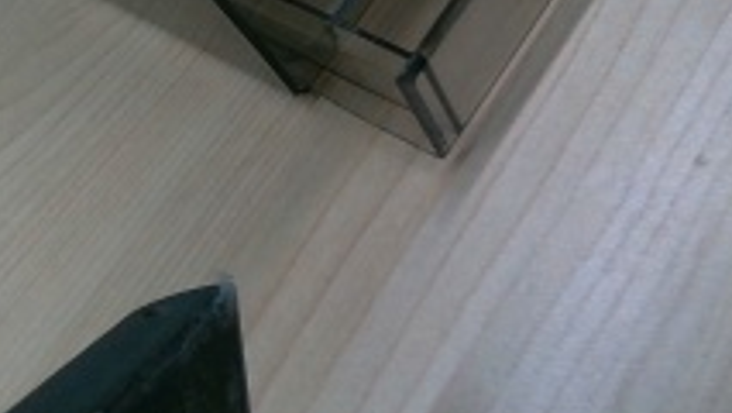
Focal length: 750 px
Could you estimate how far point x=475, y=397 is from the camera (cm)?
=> 14 centimeters
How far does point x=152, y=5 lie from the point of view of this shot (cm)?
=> 20 centimeters
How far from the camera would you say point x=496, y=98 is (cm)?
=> 16 centimeters
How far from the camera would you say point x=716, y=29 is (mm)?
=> 153 millimeters
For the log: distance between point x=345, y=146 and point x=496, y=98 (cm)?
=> 4 centimeters
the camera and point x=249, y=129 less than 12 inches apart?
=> yes
